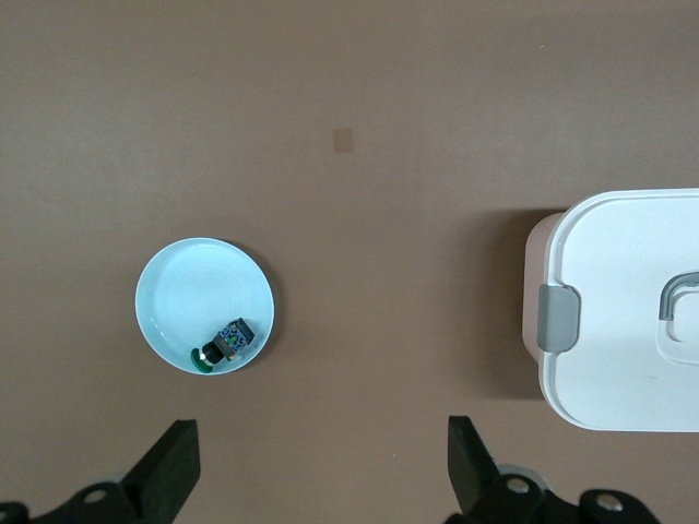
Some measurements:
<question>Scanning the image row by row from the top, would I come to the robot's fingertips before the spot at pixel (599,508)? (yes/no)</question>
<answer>Yes.</answer>
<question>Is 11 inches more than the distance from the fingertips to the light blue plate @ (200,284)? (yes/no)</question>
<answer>No.</answer>
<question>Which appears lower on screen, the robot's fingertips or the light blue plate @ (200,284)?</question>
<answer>The robot's fingertips.</answer>
